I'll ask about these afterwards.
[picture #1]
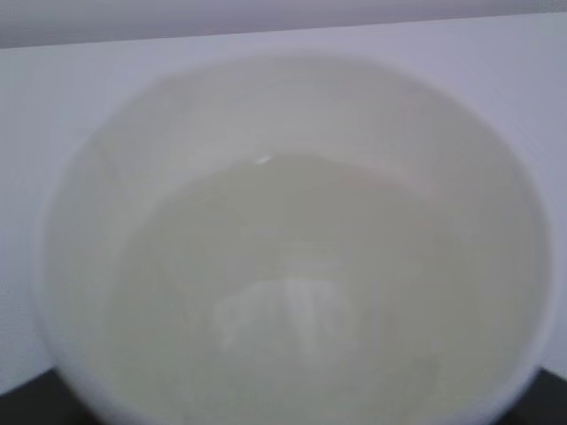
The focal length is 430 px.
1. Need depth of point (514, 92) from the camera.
About 24.2 cm
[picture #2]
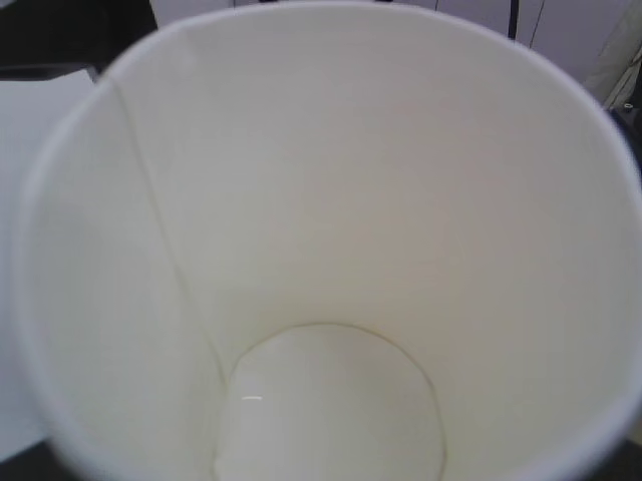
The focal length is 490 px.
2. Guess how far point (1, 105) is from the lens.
About 41.7 cm
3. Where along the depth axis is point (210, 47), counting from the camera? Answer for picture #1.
About 29.3 cm
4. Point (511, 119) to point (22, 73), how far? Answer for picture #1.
About 28.3 cm
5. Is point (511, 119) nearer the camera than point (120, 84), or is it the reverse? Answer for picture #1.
Point (511, 119)
